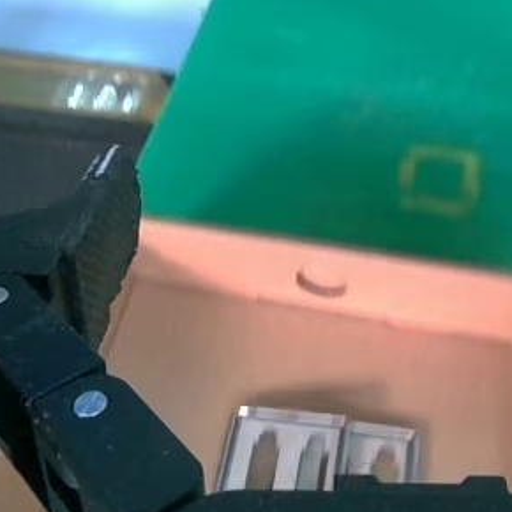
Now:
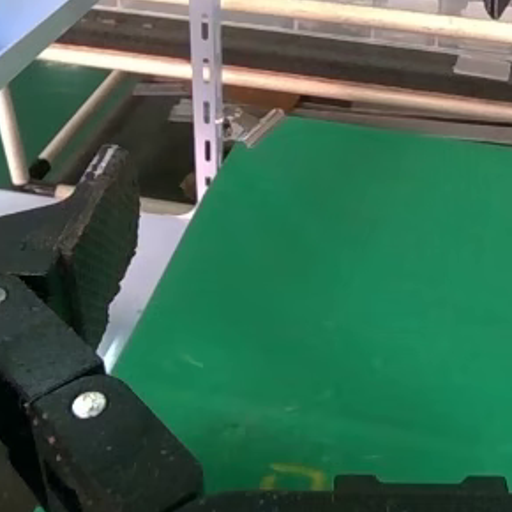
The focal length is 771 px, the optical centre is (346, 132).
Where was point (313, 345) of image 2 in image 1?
[439, 14]
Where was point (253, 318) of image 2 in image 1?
out of view
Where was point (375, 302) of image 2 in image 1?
out of view
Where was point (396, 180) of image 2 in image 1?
out of view
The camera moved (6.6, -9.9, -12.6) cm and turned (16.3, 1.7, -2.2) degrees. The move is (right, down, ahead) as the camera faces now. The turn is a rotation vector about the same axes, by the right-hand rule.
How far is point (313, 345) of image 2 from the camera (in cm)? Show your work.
Same point in image 1: (439, 14)
Lens distortion: small
With the camera's turn undone = (439, 14) rotated by (-16.3, -1.7, 2.2) degrees = (416, 238)
Shift in y = 238 − 345 = -107 px
Pixels from centre = 238 − 132 = 106 px
Depth = (focal length × move down − pixels from centre × move ahead) / shift = (771 × (-9.9) − 106 × (-12.6)) / (-107) = (-7632.9 − (-1335.6)) / (-107) = -6297.3 / (-107) = 58.9 cm
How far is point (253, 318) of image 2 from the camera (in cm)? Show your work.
Same point in image 1: out of view, so can't triangulate
Estimated depth ≈ 60.2 cm
